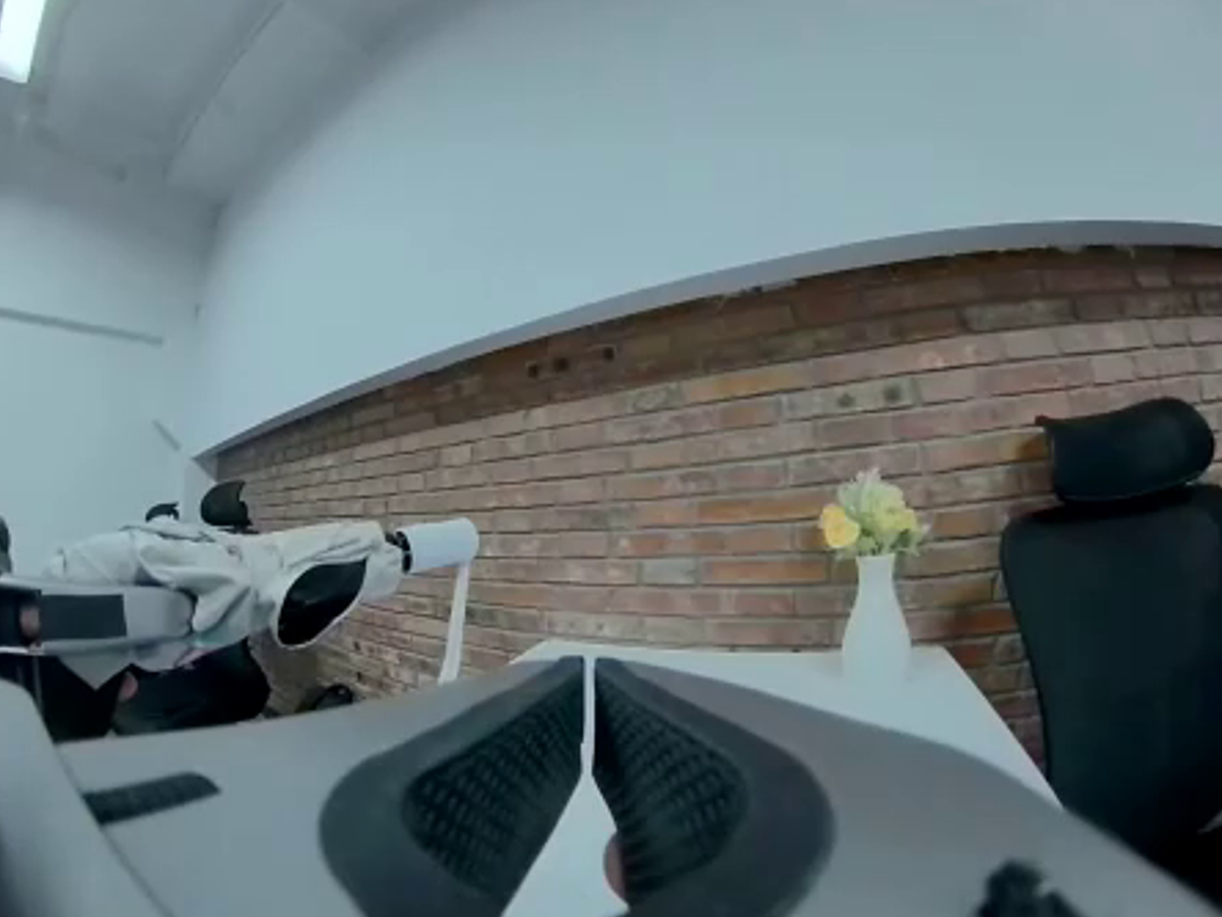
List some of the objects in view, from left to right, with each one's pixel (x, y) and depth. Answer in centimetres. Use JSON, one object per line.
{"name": "black office chair", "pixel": [224, 508], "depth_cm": 138.1}
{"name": "yellow flower bouquet", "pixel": [871, 516], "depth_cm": 51.4}
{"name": "white vase", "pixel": [876, 640], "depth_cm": 51.1}

